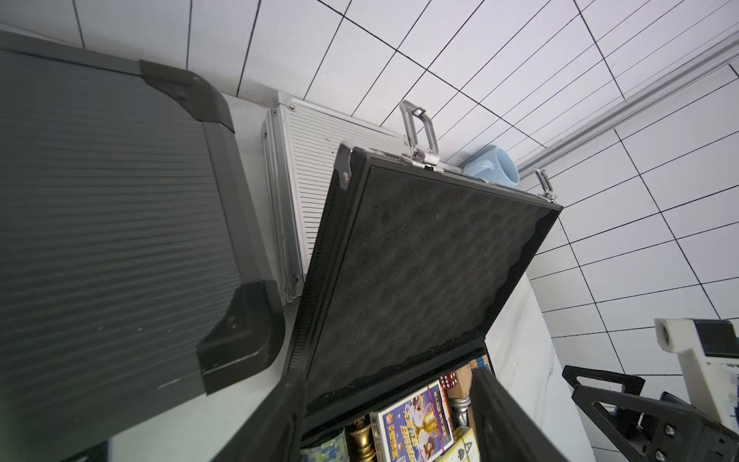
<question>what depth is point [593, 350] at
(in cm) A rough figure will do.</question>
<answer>about 57 cm</answer>
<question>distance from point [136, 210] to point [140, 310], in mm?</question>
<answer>about 52 mm</answer>
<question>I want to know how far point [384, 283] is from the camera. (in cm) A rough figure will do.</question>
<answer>about 20 cm</answer>
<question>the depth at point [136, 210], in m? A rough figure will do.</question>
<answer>about 0.14 m</answer>
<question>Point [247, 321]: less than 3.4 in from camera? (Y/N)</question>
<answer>N</answer>
